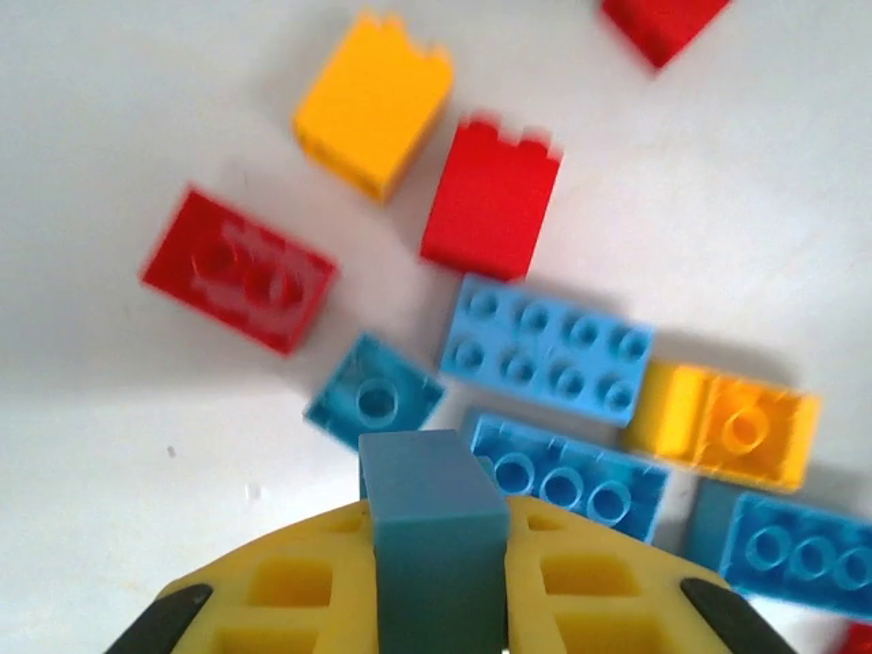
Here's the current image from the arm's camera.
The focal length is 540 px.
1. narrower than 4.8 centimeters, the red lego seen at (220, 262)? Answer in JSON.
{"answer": true}
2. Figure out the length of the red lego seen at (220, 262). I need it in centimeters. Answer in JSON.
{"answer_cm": 4.8}
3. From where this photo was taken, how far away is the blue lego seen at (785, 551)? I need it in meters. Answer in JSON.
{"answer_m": 0.172}
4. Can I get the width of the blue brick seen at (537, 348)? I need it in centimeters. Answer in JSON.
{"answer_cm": 3.2}
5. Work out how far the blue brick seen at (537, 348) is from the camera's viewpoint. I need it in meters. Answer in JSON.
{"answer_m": 0.166}
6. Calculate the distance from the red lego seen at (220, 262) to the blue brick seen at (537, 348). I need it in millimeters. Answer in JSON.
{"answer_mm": 98}
